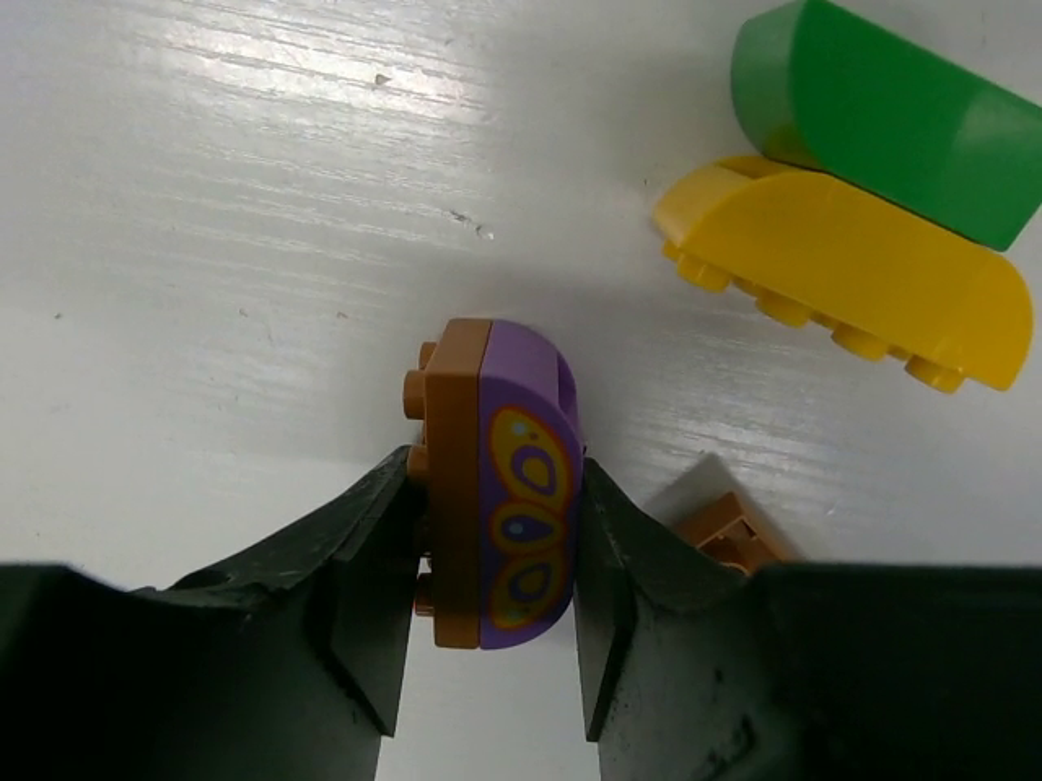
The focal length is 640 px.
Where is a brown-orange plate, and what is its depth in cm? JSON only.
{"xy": [456, 505], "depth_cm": 12.0}
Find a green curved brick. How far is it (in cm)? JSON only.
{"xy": [888, 98], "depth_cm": 9.2}
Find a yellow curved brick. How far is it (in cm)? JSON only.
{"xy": [847, 269], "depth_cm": 10.2}
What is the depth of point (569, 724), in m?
0.188
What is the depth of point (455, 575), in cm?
12.7
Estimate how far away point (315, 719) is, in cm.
7.3
